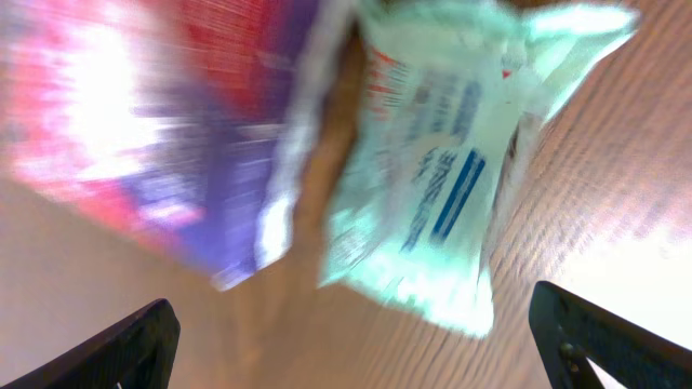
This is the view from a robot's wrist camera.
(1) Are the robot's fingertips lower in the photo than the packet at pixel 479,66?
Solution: yes
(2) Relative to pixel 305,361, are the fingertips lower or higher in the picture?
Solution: higher
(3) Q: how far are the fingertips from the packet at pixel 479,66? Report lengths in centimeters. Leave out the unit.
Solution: 12.0
